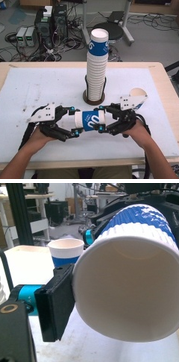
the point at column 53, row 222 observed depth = 3.641 m
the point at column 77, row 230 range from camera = 3.453 m
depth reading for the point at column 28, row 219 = 1.375 m
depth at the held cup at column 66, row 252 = 0.350 m
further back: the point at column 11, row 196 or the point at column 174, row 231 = the point at column 11, row 196
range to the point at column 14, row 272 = 0.466 m
